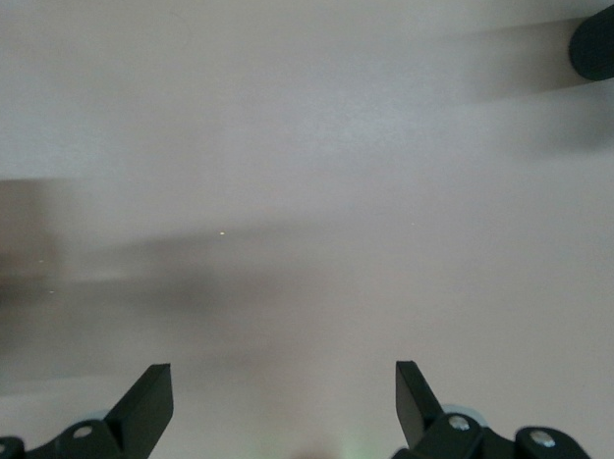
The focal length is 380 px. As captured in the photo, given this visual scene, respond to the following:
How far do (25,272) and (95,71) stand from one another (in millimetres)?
357

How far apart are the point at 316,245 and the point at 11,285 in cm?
52.7

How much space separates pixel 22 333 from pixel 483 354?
2.642 feet

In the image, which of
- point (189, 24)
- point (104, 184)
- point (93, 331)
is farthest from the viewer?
point (93, 331)

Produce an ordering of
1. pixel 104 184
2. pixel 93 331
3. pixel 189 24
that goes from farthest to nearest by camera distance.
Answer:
pixel 93 331
pixel 104 184
pixel 189 24

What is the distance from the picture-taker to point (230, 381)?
66.9cm

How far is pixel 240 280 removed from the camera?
0.638m

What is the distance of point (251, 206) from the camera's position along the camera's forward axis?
61.7 cm

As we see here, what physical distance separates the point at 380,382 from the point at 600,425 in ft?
1.316

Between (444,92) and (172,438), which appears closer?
(444,92)

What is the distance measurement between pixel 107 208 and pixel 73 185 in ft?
0.214

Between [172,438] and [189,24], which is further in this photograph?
[172,438]

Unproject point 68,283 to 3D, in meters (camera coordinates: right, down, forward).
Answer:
(-0.406, 0.093, 0.645)

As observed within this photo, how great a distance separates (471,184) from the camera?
1.978 ft

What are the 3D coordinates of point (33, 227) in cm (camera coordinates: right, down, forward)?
(-45.4, -0.4, 63.0)

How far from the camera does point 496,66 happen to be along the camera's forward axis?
0.572m

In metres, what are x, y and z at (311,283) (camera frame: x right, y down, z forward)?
(0.009, 0.091, 0.636)

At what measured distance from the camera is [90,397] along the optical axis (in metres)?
0.680

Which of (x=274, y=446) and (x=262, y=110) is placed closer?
(x=262, y=110)

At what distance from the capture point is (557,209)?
1.986 feet

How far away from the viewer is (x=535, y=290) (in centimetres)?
62.8

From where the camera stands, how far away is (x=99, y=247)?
0.634 meters

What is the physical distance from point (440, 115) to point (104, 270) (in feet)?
1.981
